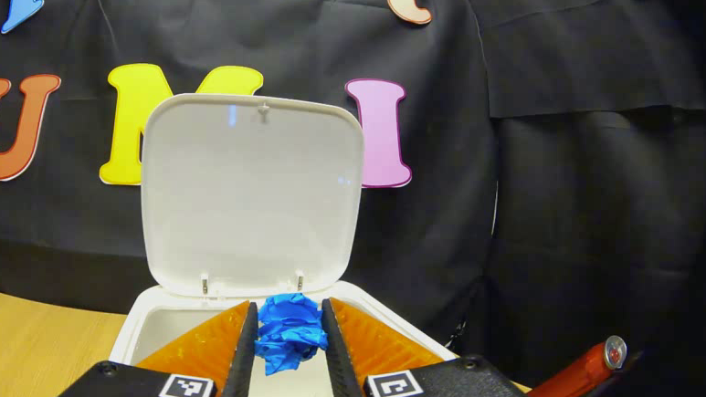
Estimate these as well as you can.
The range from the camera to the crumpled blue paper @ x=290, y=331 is 0.117m.
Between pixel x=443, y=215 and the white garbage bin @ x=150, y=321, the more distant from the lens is pixel x=443, y=215.
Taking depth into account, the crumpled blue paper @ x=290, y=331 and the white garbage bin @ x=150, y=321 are 0.158m apart.
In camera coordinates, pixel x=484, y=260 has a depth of 0.825m.
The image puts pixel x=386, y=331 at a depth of 0.112m.
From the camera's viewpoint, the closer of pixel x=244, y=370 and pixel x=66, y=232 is pixel x=244, y=370.
